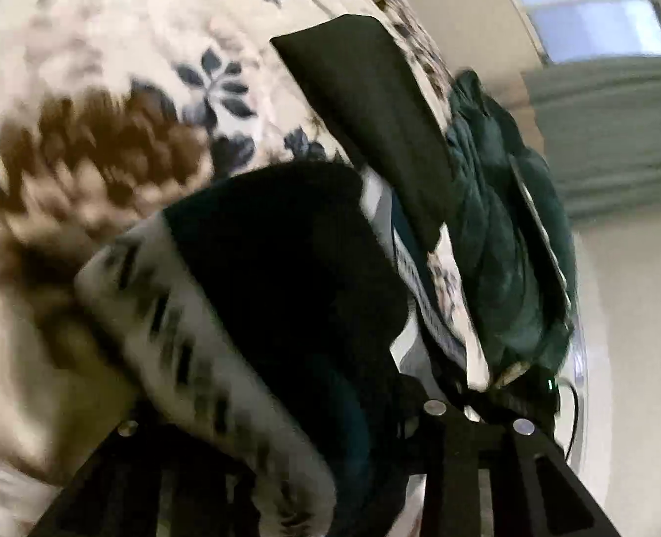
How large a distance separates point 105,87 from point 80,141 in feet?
0.128

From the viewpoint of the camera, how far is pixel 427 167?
14.40 inches

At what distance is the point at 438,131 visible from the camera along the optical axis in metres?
0.413

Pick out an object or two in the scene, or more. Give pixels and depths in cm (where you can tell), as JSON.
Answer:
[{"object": "dark green crumpled garment", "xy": [503, 232], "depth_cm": 48.9}, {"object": "floral blanket", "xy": [74, 98]}, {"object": "flat dark folded garment", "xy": [370, 108], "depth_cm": 28.4}, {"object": "window", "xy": [592, 19]}, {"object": "small knit sweater", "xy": [281, 271]}]

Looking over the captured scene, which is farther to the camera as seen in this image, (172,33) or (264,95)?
(264,95)

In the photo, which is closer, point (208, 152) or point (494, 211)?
point (208, 152)

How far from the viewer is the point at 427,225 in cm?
34.8

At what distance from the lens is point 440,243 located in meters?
0.459

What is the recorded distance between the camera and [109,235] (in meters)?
0.109

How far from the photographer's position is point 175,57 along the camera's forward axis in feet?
0.466

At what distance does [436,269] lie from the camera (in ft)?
1.386

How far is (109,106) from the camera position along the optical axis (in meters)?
0.108

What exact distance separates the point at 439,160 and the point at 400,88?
0.119 meters

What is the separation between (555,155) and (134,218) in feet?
4.978

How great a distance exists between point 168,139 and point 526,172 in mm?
587

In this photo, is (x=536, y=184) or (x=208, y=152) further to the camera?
(x=536, y=184)

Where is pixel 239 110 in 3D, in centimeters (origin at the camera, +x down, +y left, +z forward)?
(-11.2, 6.3, 18.3)

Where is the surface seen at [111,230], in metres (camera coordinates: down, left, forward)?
(-0.018, 0.100, 0.110)
